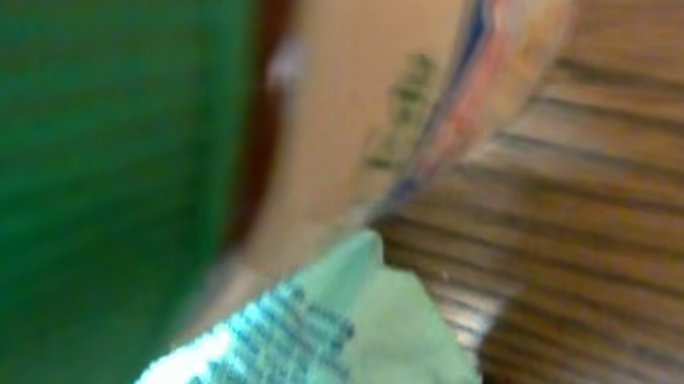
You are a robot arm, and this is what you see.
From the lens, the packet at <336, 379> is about 8.4 centimeters away.
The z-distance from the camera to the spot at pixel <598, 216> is 8.3 centimeters.
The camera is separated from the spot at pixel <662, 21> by 7.2 centimeters.
